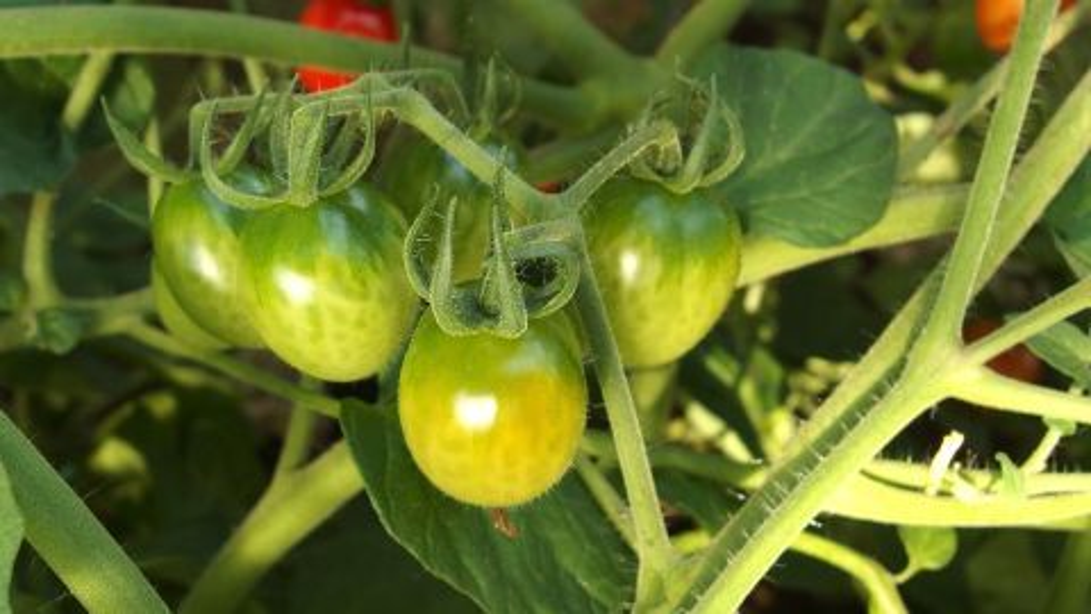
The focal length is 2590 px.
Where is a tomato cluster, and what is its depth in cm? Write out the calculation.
Location: (371, 303)
Edge pixels: (153, 276), (708, 330)
Apparent size = √((708 − 153)² + (330 − 276)²) = 558 px
Real size ≈ 8.4 cm
Distance = focal length × real size ÷ apparent size = 2590 × 8.4 ÷ 558 = 39.0 cm
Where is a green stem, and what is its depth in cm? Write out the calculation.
Location: (626, 442)
Edge pixels: (585, 246), (662, 592)
Apparent size = √((662 − 585)² + (592 − 246)²) = 354 px
Real size ≈ 5.4 cm
Distance = focal length × real size ÷ apparent size = 2590 × 5.4 ÷ 354 = 39.5 cm
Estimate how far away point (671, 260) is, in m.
0.41
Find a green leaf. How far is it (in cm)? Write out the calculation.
Location: (803, 146)
Edge pixels: (744, 48), (858, 233)
Apparent size = √((858 − 744)² + (233 − 48)²) = 217 px
Real size ≈ 4.1 cm
Distance = focal length × real size ÷ apparent size = 2590 × 4.1 ÷ 217 = 48.9 cm
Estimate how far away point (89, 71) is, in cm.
49.4
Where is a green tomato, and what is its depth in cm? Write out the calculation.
Location: (494, 410)
Edge pixels: (403, 426), (585, 394)
Apparent size = √((585 − 403)² + (426 − 394)²) = 185 px
Real size ≈ 2.7 cm
Distance = focal length × real size ÷ apparent size = 2590 × 2.7 ÷ 185 = 37.8 cm
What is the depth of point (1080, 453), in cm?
51.7
